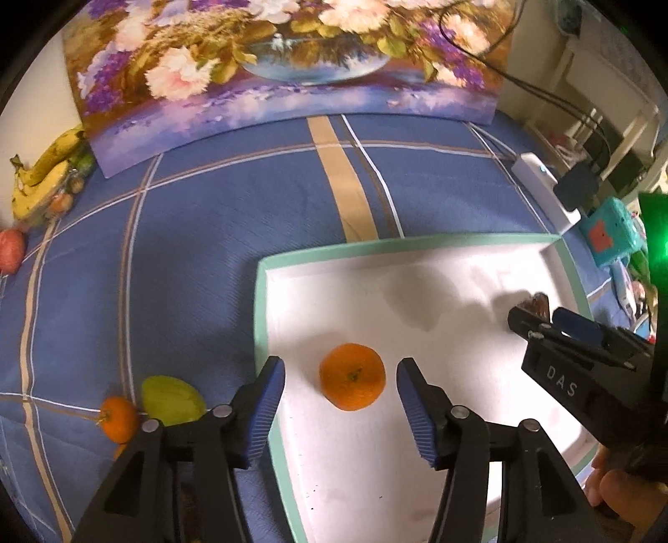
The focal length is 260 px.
The real width of the mandarin at (x=353, y=370) is roughly 3.6 cm.
The mandarin at (x=353, y=370) and the green fruit at (x=172, y=402) are 10.6 cm apart.
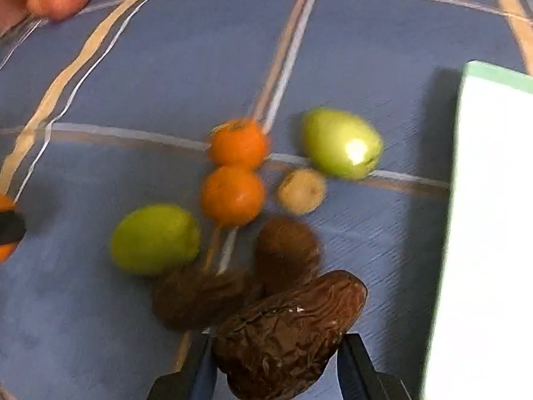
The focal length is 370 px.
The real width of the wrinkled brown date at (x=273, y=350) is roughly 2.9 cm.
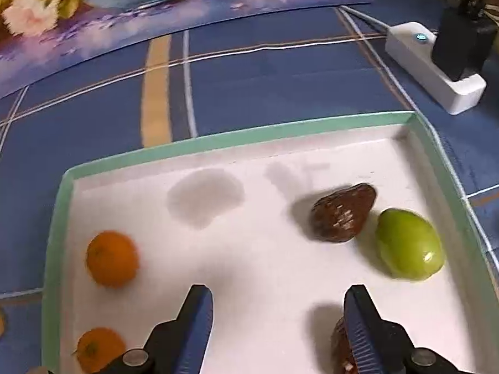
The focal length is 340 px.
The real width of the dark fruit at (x=339, y=214) is roughly 3.1 cm.
